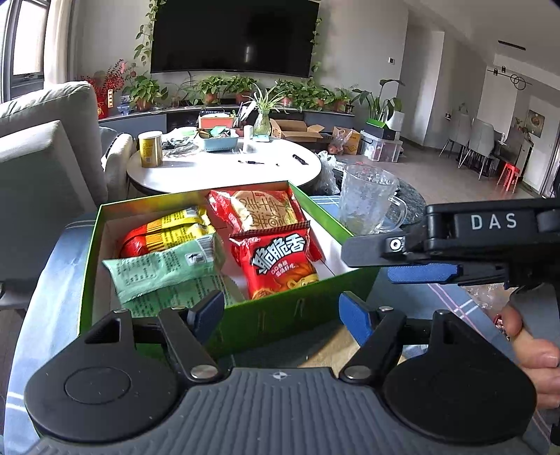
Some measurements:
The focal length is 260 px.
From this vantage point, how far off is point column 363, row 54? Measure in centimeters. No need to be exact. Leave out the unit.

241

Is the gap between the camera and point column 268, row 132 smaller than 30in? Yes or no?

no

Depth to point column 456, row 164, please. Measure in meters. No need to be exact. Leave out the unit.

3.36

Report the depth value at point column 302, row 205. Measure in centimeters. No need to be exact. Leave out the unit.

35

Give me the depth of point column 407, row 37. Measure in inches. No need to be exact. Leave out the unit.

104

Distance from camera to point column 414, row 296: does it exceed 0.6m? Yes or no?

no

